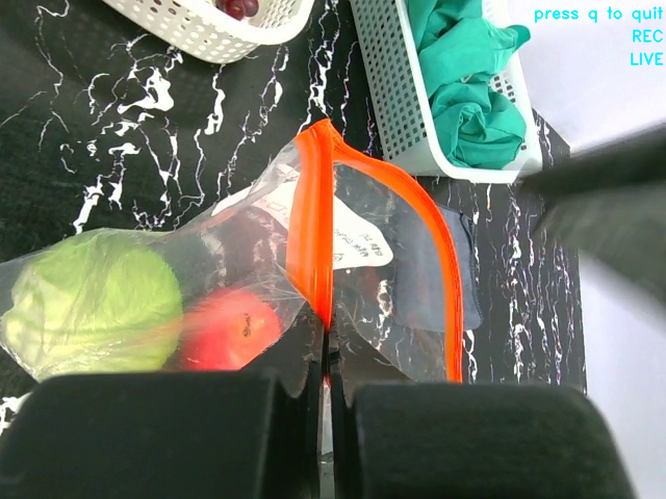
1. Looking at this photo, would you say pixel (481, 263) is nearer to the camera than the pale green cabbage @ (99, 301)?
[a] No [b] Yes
[a] No
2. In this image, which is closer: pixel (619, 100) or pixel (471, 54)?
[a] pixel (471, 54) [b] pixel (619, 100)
[a] pixel (471, 54)
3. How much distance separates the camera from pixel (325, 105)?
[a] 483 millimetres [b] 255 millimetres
[a] 483 millimetres
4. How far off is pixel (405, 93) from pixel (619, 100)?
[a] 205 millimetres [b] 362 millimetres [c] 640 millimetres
[c] 640 millimetres
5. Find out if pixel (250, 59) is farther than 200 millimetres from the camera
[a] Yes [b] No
[a] Yes
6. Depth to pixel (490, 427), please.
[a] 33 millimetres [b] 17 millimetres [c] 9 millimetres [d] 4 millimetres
[a] 33 millimetres
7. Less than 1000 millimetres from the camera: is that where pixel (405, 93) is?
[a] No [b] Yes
[b] Yes
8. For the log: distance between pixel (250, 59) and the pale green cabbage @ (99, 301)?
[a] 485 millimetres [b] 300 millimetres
[b] 300 millimetres
